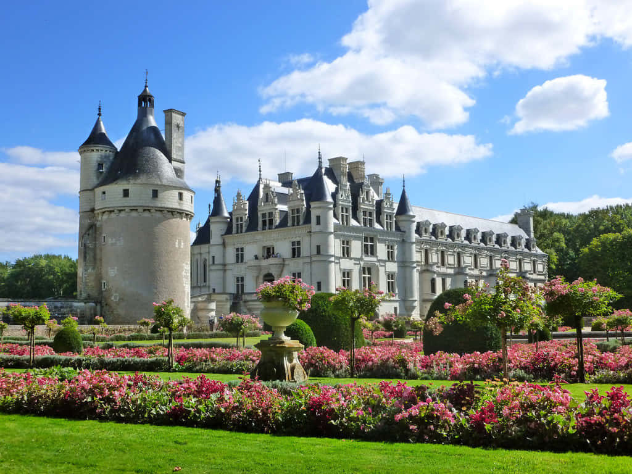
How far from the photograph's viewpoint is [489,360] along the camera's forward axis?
649 inches

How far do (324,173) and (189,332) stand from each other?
18.0m

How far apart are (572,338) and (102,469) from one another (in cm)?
2886

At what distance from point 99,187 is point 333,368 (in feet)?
104

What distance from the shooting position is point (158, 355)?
858 inches

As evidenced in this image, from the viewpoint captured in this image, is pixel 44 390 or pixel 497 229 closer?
pixel 44 390

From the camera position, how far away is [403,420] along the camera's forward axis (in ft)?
30.1

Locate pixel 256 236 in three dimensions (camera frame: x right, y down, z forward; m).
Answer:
(-4.74, -0.07, 50.94)

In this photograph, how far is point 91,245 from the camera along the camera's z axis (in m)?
46.3

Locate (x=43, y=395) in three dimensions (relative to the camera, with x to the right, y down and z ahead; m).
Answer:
(-5.03, 2.92, 11.83)

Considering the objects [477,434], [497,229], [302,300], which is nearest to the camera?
[477,434]

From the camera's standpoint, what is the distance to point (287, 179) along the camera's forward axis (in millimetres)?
57188

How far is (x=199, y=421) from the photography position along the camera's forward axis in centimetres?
1048

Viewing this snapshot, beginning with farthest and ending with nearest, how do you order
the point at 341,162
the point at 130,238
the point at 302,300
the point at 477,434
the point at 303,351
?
1. the point at 341,162
2. the point at 130,238
3. the point at 303,351
4. the point at 302,300
5. the point at 477,434

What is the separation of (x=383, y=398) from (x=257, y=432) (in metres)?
2.04

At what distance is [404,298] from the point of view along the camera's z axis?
2071 inches

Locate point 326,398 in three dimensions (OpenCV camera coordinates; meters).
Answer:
(0.17, 2.48, 9.86)

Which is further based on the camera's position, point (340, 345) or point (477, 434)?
point (340, 345)

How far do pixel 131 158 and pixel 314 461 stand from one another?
131ft

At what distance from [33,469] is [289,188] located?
147ft

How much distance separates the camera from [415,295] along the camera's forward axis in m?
53.0

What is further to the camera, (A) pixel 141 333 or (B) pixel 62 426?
(A) pixel 141 333

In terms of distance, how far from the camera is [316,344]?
21359 mm
